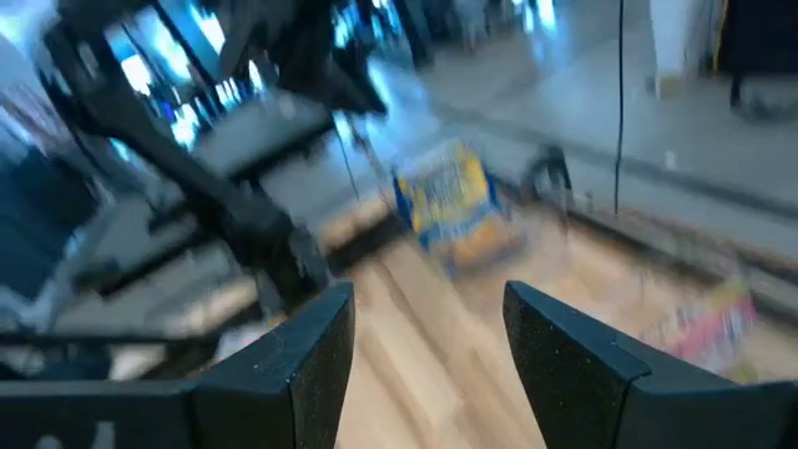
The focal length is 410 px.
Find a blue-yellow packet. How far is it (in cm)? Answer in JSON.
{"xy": [453, 212], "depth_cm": 56.9}
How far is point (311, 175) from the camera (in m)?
3.504
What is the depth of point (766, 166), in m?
1.536
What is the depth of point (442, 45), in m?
4.830
